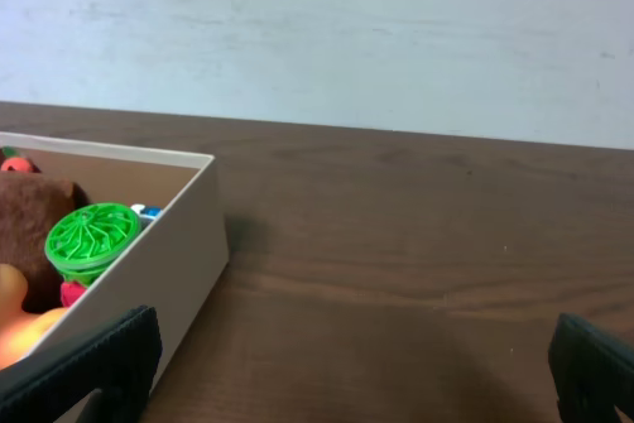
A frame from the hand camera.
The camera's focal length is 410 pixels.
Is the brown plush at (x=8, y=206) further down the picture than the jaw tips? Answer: no
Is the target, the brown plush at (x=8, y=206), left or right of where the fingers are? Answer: left
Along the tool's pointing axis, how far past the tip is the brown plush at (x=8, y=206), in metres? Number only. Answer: 0.160
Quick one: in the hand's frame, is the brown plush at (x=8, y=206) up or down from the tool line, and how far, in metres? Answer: 0.044 down
